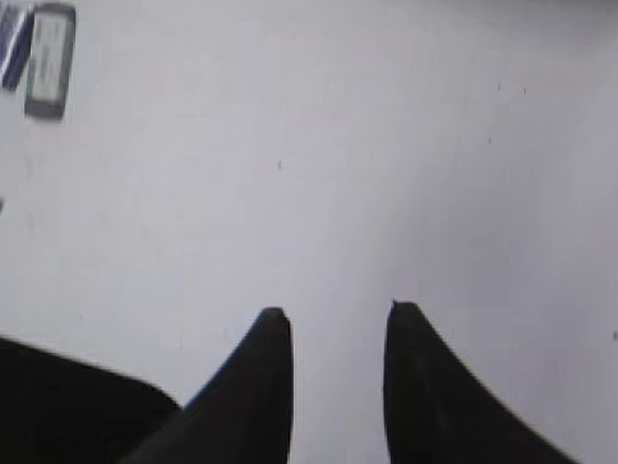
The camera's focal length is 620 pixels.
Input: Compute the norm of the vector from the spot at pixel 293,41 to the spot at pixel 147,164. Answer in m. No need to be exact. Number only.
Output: 0.10
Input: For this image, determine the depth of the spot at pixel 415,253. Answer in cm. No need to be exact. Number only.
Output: 35
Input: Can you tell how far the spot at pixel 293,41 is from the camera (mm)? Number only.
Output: 342
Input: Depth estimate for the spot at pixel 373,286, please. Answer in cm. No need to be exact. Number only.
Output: 35
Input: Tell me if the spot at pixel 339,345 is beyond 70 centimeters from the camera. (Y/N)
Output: N
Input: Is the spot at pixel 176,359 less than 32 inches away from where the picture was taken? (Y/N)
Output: Y
